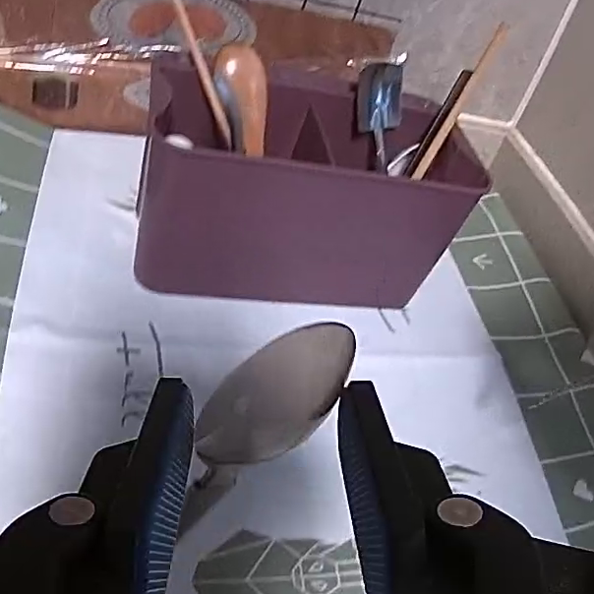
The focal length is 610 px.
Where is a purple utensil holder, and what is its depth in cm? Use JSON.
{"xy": [306, 220], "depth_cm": 31.5}
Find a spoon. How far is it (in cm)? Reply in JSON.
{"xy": [284, 415], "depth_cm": 13.1}
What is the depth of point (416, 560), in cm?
6.8
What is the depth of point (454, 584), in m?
0.066
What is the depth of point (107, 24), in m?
0.394
